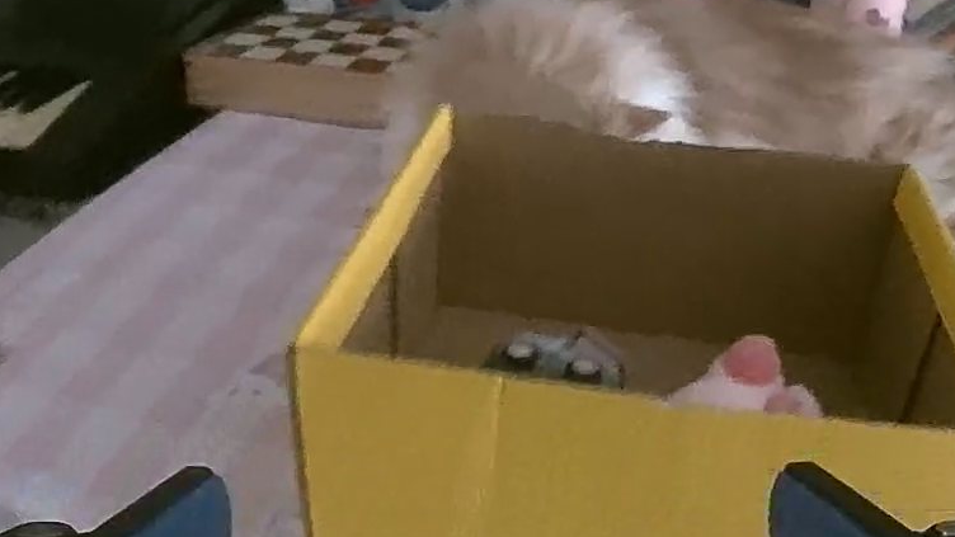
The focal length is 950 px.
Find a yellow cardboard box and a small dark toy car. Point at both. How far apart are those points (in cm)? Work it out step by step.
Yellow cardboard box: at (650, 489), depth ≈ 28.0 cm
Small dark toy car: at (555, 354), depth ≈ 41.0 cm
Gap across the image ≈ 3.5 cm
Depth gap = 41.0 - 28.0 = 13.0 cm
Distance = √(gap across the image² + depth gap²) = √(3.5² + 13.0²) = 13.5 cm
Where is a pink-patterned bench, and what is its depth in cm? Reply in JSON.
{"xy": [94, 337], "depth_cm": 46.9}
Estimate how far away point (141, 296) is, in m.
0.506
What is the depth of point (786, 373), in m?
0.478
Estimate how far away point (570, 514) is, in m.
0.292
